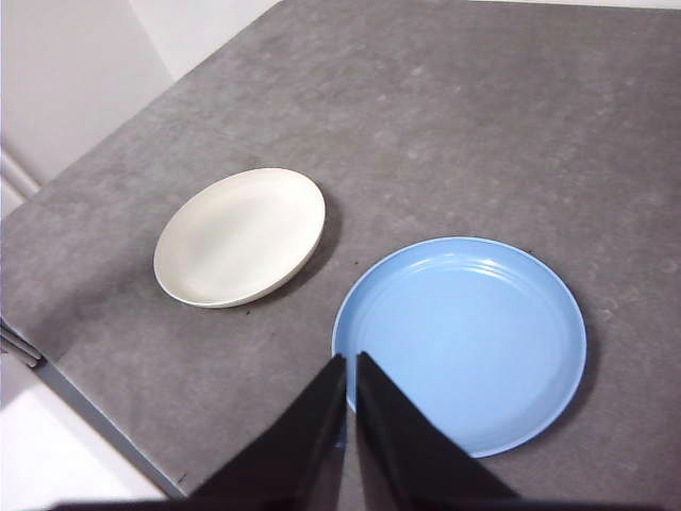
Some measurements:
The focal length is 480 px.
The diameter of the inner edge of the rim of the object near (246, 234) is 18.8 centimeters.
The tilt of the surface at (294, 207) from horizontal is 25°.
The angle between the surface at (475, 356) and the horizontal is 2°.
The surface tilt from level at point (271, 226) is 3°.
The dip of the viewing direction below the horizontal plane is 48°.
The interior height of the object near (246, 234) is 2.3 centimeters.
